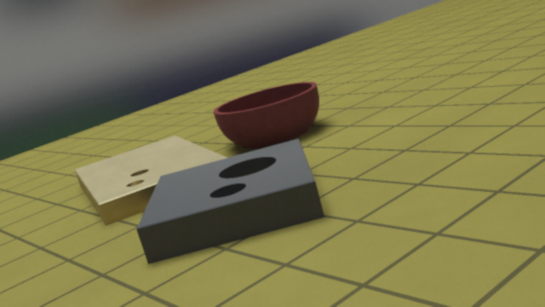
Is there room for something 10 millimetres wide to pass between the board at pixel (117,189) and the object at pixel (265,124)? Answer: Yes.
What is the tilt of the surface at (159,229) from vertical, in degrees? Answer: 0
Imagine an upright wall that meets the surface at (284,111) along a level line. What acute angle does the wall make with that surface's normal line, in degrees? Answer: 85
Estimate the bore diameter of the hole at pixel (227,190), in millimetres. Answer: 18
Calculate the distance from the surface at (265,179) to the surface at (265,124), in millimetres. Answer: 129
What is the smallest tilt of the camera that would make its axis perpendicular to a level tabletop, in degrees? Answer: 76
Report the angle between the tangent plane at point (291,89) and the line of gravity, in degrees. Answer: 2
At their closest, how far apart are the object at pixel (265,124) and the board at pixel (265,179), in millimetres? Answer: 63
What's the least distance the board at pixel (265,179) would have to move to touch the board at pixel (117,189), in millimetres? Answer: 4
